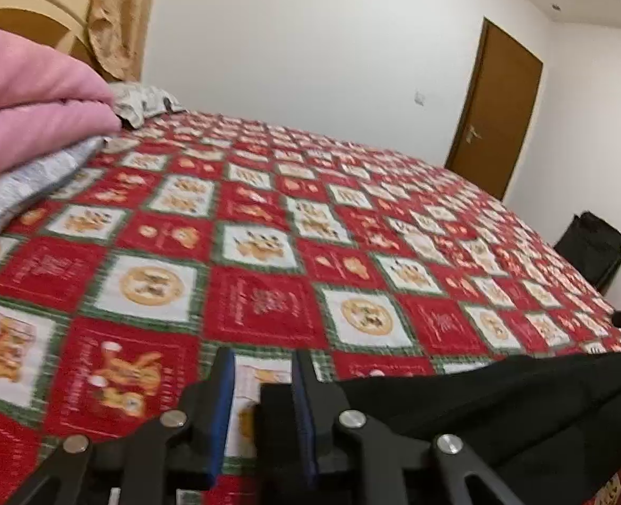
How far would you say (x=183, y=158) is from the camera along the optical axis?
0.55 meters

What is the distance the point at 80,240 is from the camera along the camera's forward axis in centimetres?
25.5

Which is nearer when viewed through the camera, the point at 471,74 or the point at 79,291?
the point at 79,291

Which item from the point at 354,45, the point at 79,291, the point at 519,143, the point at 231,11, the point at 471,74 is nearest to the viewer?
the point at 79,291

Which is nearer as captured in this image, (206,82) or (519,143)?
(206,82)

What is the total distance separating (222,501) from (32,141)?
411 millimetres

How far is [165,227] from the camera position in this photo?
325mm

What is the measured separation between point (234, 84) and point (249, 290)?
2145 mm

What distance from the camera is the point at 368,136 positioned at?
242.6cm

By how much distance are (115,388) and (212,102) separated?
2249mm

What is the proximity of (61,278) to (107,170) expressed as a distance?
1.018ft

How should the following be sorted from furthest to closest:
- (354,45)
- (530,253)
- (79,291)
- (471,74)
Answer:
(471,74) → (354,45) → (530,253) → (79,291)

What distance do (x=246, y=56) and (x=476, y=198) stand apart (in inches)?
67.74

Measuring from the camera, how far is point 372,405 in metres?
0.18

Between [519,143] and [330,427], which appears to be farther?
[519,143]

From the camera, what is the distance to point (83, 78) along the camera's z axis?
0.36 m

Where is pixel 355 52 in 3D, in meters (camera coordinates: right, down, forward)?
(0.389, -1.480, 2.065)

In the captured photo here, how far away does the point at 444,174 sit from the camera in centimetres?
148.7

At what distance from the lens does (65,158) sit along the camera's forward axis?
357mm

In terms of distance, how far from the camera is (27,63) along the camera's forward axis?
0.704 feet

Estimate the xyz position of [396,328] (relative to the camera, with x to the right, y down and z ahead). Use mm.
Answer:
(82, 70, 290)

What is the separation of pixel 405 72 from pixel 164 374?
2684 millimetres

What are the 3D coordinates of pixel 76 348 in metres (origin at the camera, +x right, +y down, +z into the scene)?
(-0.151, 0.062, 0.163)
